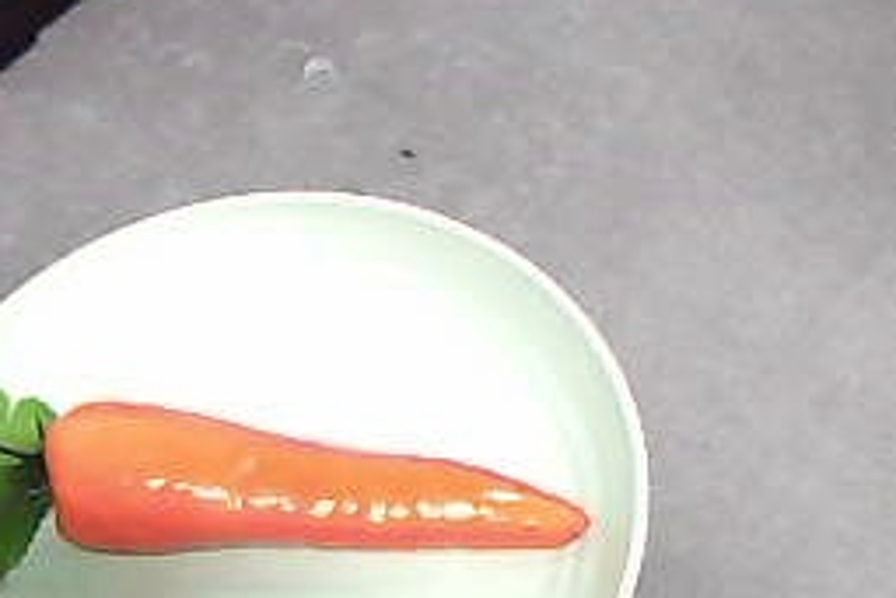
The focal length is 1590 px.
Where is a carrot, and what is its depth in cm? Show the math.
Position in the image: (145, 477)
Edge pixels: (50, 477), (509, 477)
Size in the image = 509 - 50 = 459 px
Physical size ~ 11.7 cm
Depth = focal length * physical size / size in the image = 1590 * 11.7 / 459 = 40.5 cm
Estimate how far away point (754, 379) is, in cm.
46.5
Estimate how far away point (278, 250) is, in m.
0.462
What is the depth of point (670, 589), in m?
0.435
